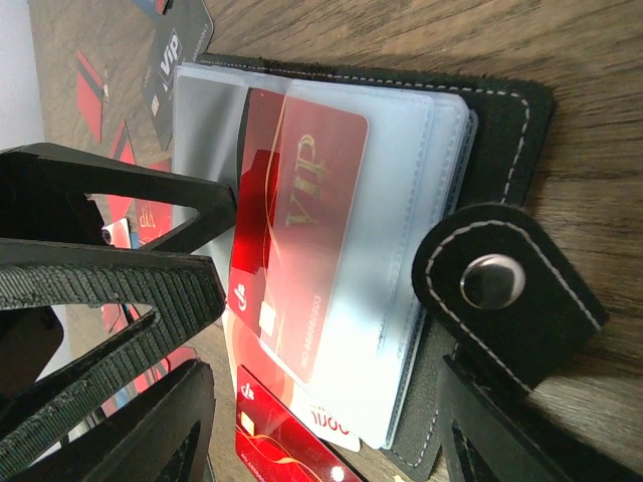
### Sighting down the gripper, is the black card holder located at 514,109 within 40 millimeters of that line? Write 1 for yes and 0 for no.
0

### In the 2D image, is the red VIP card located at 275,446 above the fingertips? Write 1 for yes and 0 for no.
0.

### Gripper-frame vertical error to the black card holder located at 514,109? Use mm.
63 millimeters up.

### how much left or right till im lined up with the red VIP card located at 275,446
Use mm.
21 millimeters to the left.

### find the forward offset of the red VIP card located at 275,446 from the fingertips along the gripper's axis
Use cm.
Around 4.2 centimeters.

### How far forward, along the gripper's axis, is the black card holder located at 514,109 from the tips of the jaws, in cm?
Around 0.8 centimeters.

